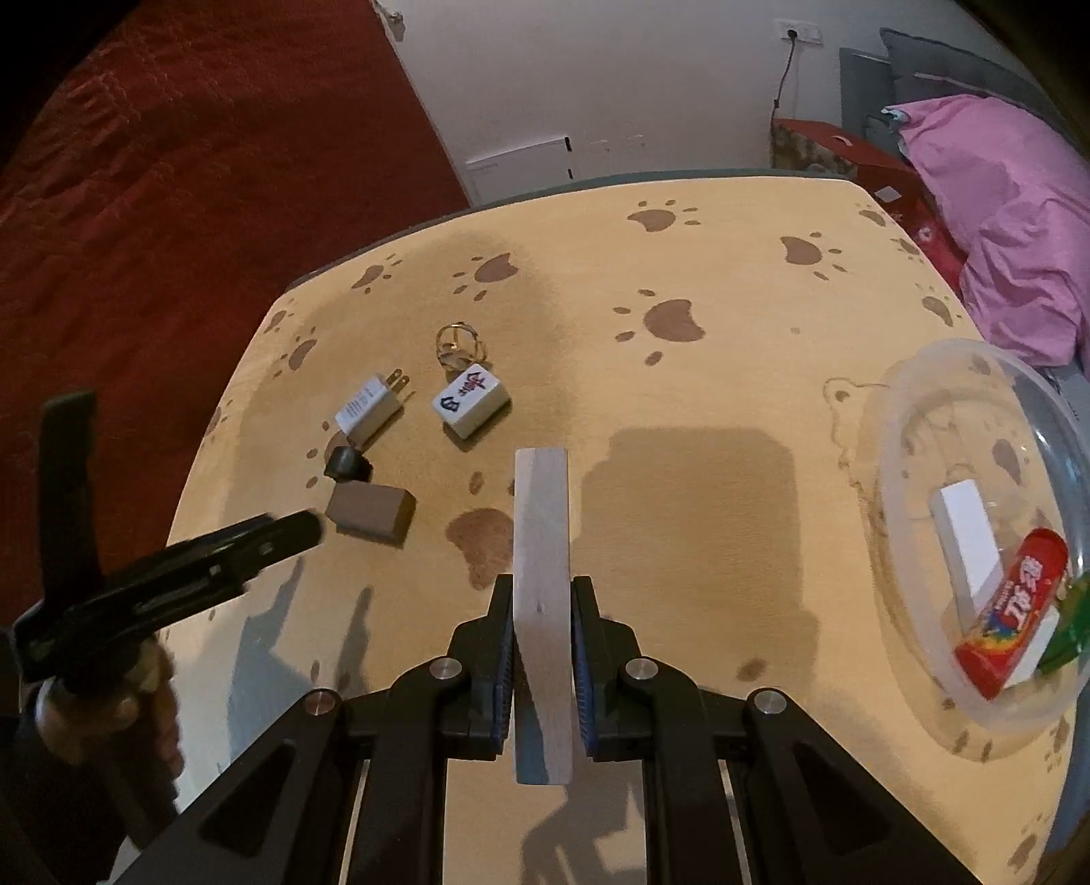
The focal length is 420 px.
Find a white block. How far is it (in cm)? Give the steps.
Position in the image: (475, 395)
Opposite edges: (445, 422), (495, 378)
Size in pixels = sqrt((495 - 445)^2 + (422 - 378)^2) = 67 px
Actual size ≈ 3.9 cm
Depth = focal length * actual size / size in pixels = 420 * 3.9 / 67 = 24.4 cm
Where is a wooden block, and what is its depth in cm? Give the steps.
Position in the image: (543, 572)
Opposite edges: (513, 616), (570, 615)
Size in pixels = sqrt((570 - 513)^2 + (616 - 615)^2) = 57 px
Actual size ≈ 1.4 cm
Depth = focal length * actual size / size in pixels = 420 * 1.4 / 57 = 10.3 cm
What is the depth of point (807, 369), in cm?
20.9
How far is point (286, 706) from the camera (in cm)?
20.2
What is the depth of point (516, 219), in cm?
36.3
